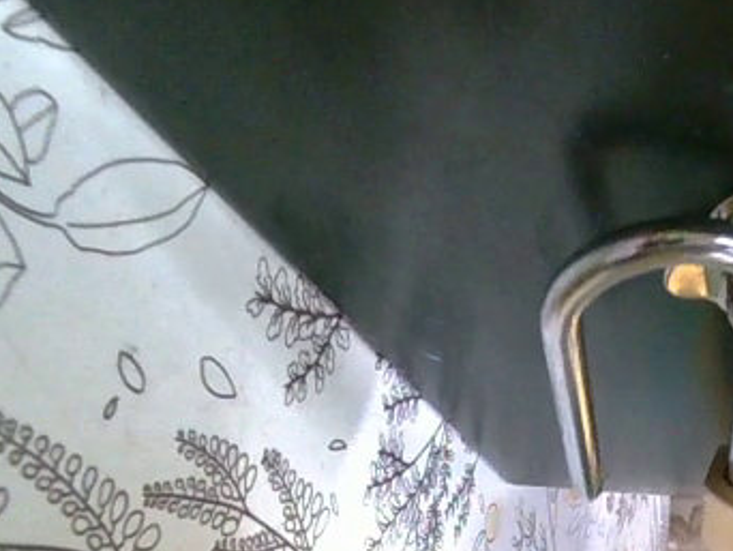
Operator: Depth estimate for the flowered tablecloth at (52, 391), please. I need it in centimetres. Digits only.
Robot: 7.2
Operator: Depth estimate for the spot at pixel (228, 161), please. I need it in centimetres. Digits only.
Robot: 8.7
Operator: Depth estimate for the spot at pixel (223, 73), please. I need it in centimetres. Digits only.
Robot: 7.6
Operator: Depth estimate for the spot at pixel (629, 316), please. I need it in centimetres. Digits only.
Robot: 9.8
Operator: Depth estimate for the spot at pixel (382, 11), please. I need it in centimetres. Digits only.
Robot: 6.7
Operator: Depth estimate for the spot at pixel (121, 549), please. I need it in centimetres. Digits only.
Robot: 7.8
